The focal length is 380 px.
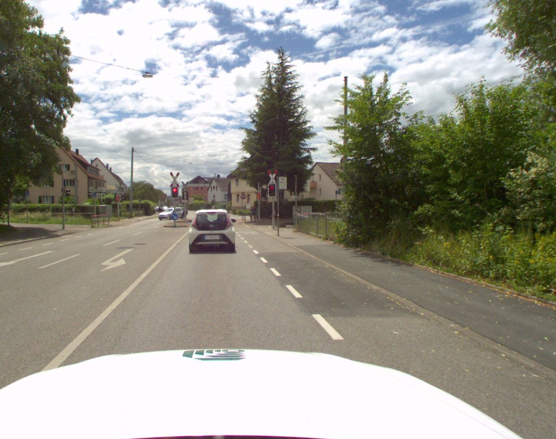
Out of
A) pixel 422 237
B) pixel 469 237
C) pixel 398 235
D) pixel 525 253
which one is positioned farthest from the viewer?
pixel 398 235

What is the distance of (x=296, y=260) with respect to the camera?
10981 millimetres

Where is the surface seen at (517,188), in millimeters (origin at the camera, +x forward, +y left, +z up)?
(8952, -4815, 662)

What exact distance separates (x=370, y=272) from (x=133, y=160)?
4859 cm

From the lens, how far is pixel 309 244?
1521cm

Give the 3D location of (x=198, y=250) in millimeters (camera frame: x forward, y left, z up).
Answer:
(13312, 2943, -1076)

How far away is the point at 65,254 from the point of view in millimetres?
11991

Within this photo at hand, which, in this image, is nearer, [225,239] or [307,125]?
[225,239]

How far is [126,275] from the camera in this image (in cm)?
814

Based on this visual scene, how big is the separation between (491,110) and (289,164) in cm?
3080

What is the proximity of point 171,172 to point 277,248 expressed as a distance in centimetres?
1812

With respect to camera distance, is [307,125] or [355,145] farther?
[307,125]

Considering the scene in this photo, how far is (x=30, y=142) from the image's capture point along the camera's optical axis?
2122cm

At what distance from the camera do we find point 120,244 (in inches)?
611

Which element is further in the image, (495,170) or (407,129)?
(407,129)

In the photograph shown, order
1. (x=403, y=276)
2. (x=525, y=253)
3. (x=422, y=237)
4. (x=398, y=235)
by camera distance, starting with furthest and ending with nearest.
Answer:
(x=398, y=235) > (x=422, y=237) > (x=403, y=276) > (x=525, y=253)

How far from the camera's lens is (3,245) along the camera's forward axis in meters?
14.8

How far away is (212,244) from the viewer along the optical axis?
42.0 ft

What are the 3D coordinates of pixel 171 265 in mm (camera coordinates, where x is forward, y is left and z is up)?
(9844, 2916, -1216)

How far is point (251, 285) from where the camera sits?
24.5 ft

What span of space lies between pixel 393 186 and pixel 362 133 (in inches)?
105

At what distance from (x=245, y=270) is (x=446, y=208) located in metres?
5.58

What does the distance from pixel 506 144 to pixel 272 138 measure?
35.1 metres
